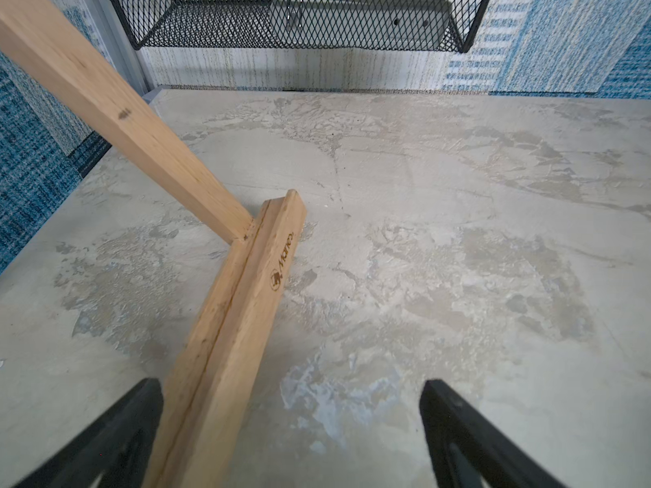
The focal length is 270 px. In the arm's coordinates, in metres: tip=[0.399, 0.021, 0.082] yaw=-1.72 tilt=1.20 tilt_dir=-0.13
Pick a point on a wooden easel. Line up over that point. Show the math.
Wooden easel: pixel (221, 338)
Going straight down, the gripper lands at: (298, 426)
Error right in the image ~ -0.033 m
Error up in the image ~ 0.023 m
Image right, in the arm's axes = (cos(yaw), sin(yaw)) = (cos(-1.72), sin(-1.72)) = (-0.149, -0.989)
Image up, in the arm's axes = (-sin(yaw), cos(yaw)) = (0.989, -0.149)
Move = error right * image right + error up * image up = -0.033 * (-0.149, -0.989) + 0.023 * (0.989, -0.149) = (0.028, 0.029) m
Target = tip + move = (0.399, 0.021) + (0.028, 0.029) = (0.427, 0.050) m
Distance to move = sqrt(0.028**2 + 0.029**2) = 0.040 m
Lined up to begin with (within 0.02 m)? 0.040 >= 0.02, so no
